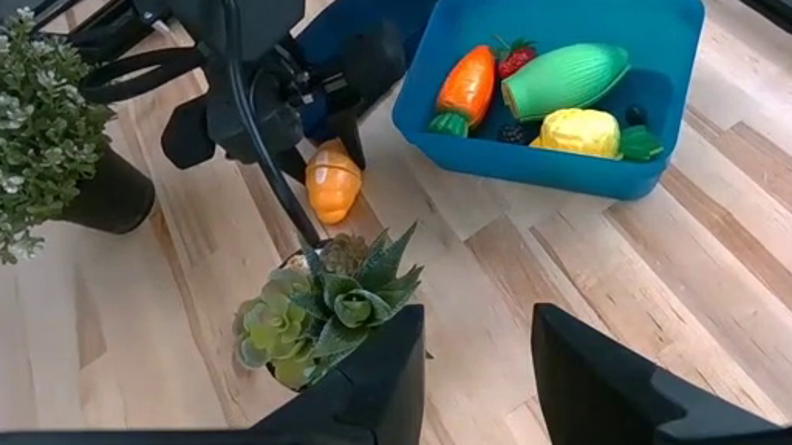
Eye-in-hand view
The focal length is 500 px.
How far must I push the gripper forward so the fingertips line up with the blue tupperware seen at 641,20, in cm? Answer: 27.5 cm ahead.
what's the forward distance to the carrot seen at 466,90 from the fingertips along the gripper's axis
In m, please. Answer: 0.301 m from the fingertips.
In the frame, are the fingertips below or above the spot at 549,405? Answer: In the frame, the fingertips are above the spot at 549,405.
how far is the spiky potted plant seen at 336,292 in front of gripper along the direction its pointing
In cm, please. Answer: 16.1 cm forward.
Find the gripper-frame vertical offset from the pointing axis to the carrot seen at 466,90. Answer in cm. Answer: The up/down offset of the carrot seen at 466,90 from the tool axis, in the end effector's frame, is 2.8 cm up.
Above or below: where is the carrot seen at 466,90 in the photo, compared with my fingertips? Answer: The carrot seen at 466,90 appears above the fingertips in the photo.
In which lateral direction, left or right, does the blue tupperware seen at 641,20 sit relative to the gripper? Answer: From what I can see, right.
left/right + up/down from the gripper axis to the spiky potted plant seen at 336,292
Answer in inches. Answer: Shift 2.7 in to the left and 2.9 in down.
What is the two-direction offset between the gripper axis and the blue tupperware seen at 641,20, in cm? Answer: To line the gripper up with the blue tupperware seen at 641,20 in its own frame, it should move 12.7 cm to the right and 7.6 cm up.
